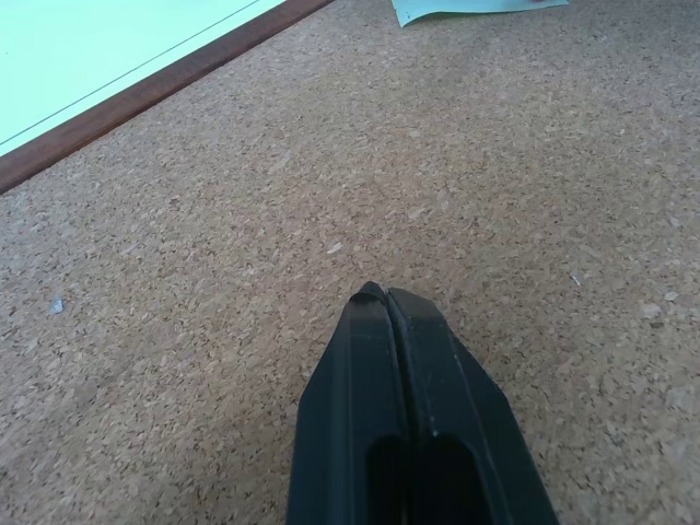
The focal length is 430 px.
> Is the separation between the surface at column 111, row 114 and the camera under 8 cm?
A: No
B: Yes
A: No
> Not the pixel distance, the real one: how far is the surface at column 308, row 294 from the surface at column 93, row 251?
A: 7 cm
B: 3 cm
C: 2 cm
A: 7 cm
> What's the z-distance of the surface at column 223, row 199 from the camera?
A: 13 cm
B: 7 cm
A: 13 cm
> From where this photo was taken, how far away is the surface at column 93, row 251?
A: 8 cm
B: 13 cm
B: 13 cm
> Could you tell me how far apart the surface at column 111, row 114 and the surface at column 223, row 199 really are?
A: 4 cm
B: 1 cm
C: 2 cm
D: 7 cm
D: 7 cm
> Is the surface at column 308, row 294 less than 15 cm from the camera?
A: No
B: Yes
B: Yes
